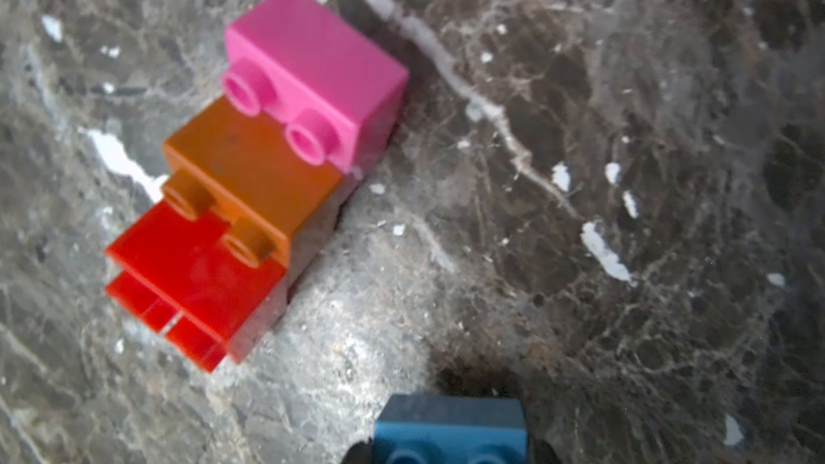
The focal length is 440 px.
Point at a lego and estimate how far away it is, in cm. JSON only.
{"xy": [310, 74], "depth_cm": 8.6}
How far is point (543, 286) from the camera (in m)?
0.121
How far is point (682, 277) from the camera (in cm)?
11.8
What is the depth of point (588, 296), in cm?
12.1
